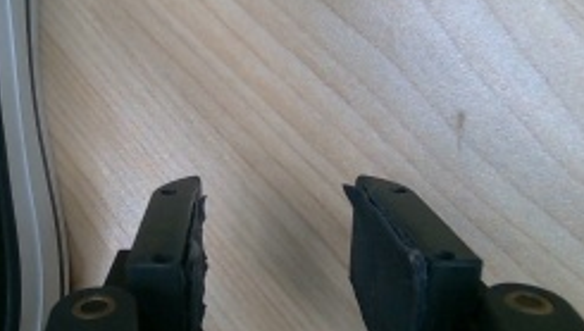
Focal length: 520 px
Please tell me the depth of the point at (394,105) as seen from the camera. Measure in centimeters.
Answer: Roughly 14 centimeters from the viewpoint.
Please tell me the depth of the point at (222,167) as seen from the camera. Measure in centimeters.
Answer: Roughly 14 centimeters from the viewpoint.
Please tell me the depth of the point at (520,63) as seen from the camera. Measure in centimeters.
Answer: Roughly 14 centimeters from the viewpoint.
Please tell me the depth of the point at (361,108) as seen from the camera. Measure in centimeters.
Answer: Roughly 14 centimeters from the viewpoint.
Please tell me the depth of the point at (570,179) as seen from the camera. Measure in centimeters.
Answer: Roughly 14 centimeters from the viewpoint.
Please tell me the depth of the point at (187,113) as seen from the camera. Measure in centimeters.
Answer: Roughly 14 centimeters from the viewpoint.
